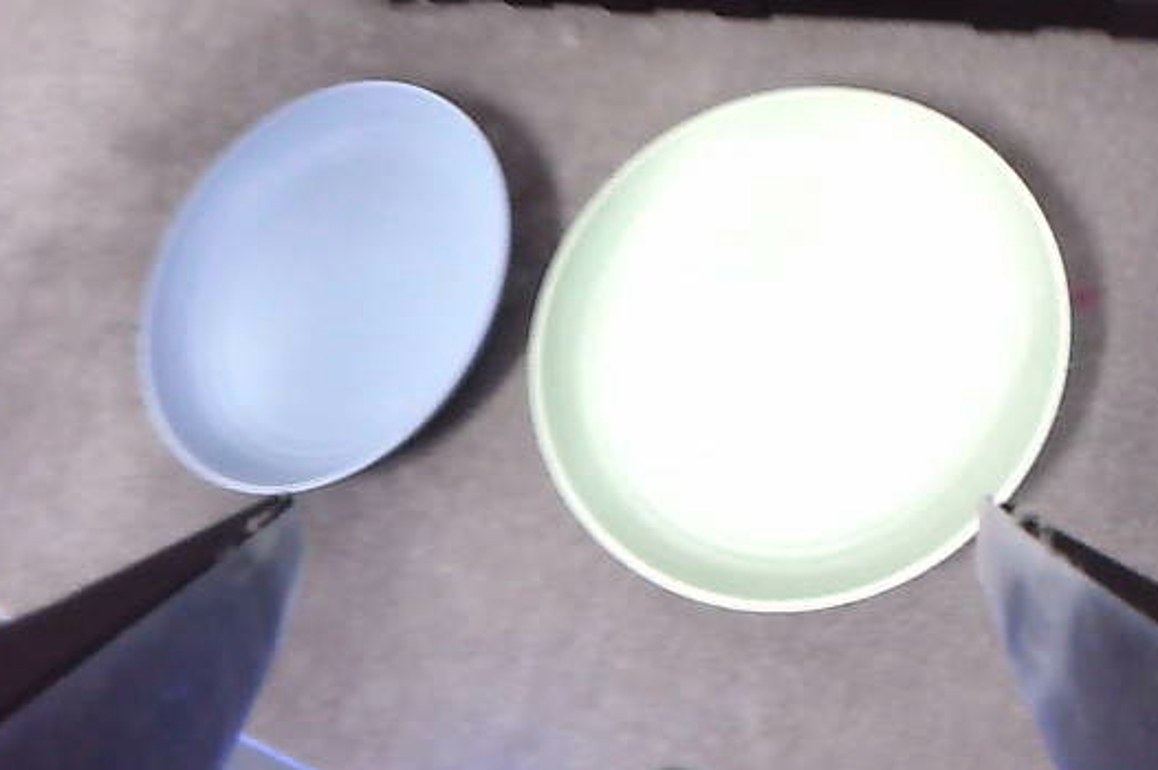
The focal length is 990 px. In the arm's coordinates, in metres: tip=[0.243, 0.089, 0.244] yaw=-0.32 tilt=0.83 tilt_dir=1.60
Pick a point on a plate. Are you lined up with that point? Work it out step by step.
Plate: pixel (800, 350)
Going straight down, the gripper lands at: (898, 656)
Offset right in the image ≈ -0.027 m
Offset up in the image ≈ 0.112 m
Image right, in the arm's axes = (cos(yaw), sin(yaw)) = (cos(-0.32), sin(-0.32)) = (0.949, -0.315)
Image up, in the arm's axes = (-sin(yaw), cos(yaw)) = (0.315, 0.949)
Move = offset right × image right + offset up × image up = -0.027 × (0.949, -0.315) + 0.112 × (0.315, 0.949) = (0.010, 0.115) m
Target = tip + move = (0.243, 0.089) + (0.010, 0.115) = (0.253, 0.204) m
Distance to move = √(0.010² + 0.115²) = 0.115 m
Lined up (within 0.02 m)? 0.115 ≥ 0.02, so no
